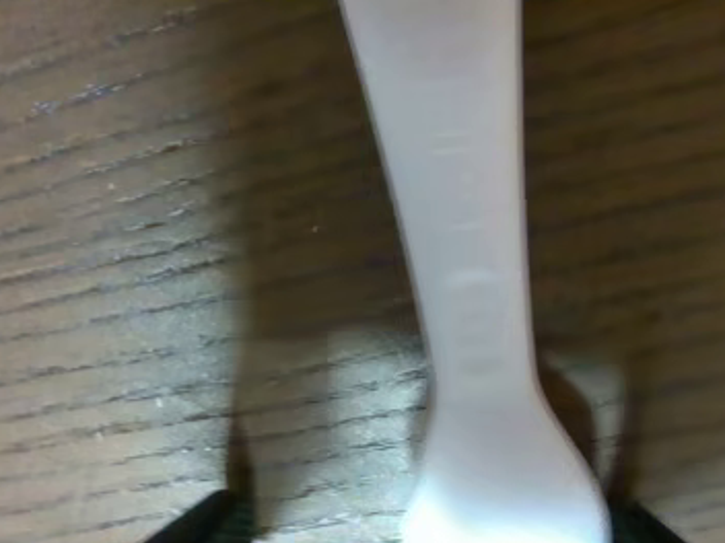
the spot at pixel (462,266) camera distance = 2.9 inches
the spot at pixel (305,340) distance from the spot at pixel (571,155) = 1.6 inches
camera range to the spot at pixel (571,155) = 2.9 inches
